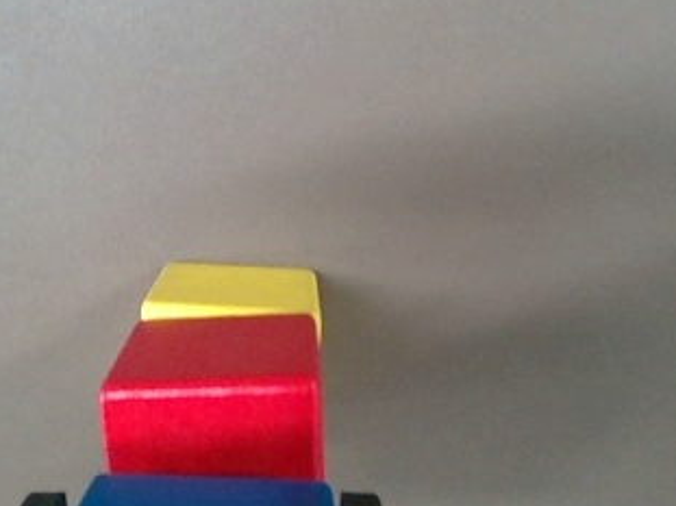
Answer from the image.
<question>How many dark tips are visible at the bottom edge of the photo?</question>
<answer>There are two dark tips visible at the bottom edge.</answer>
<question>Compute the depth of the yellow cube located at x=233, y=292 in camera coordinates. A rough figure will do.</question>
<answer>244 mm</answer>
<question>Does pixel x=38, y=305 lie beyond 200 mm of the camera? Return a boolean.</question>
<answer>True</answer>
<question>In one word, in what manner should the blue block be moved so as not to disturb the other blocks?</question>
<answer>Gently</answer>
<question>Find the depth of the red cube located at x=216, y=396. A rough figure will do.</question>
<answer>180 mm</answer>
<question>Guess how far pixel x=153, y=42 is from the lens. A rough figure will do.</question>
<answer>258 mm</answer>
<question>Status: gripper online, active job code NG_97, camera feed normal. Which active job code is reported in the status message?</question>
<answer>The active job code reported is NG_97.</answer>
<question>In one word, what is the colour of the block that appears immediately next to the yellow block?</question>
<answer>Red</answer>
